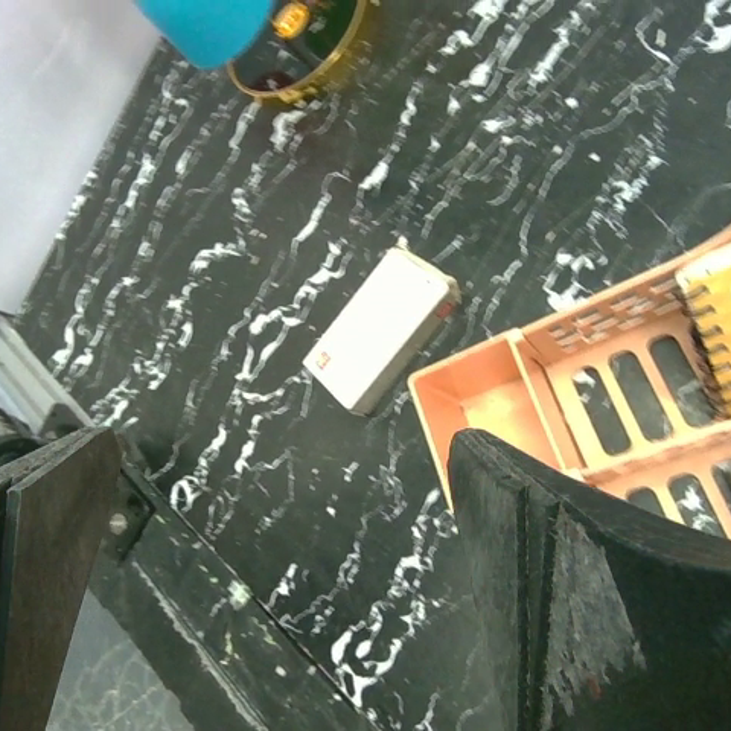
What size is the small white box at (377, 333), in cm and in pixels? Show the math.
True span ≈ 11.6 cm
Edge pixels: (332, 393), (432, 264)
Span in pixels = √((432 - 332)² + (393 - 264)²) = 163 px
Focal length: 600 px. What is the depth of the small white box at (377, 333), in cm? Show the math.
Distance from the camera = focal length · true span / span in pixels = 600 · 11.6 / 163 = 42.7 cm
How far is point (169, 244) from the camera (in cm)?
62.2
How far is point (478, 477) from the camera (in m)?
0.127
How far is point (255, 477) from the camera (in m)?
0.506
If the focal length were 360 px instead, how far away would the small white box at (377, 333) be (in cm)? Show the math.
Distance from the camera = focal length · true span / span in pixels = 360 · 11.6 / 163 = 25.6 cm
